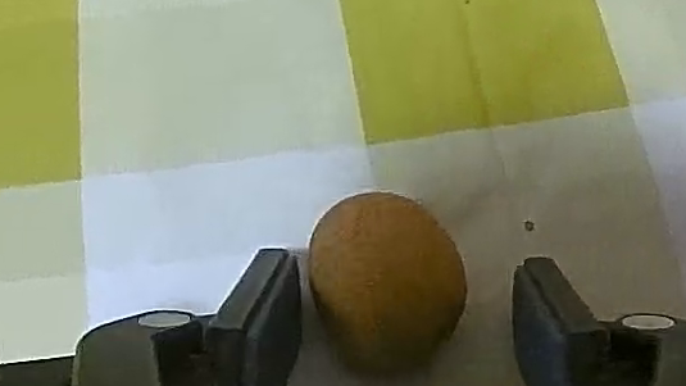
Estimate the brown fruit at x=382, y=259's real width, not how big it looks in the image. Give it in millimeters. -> 24 millimeters
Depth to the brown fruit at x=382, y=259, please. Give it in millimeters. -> 149 millimeters
